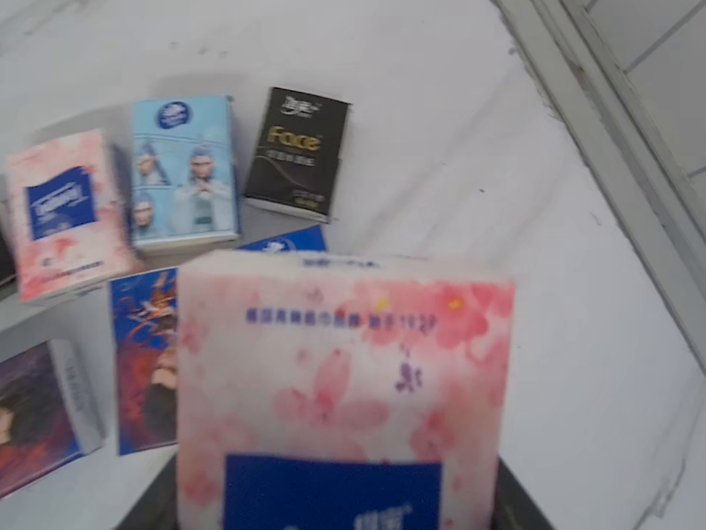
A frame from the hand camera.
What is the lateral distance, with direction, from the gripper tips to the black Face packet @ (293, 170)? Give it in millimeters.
25 millimetres to the left
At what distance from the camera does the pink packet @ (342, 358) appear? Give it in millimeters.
68 millimetres
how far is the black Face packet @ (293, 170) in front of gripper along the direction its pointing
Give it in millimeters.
177 millimetres
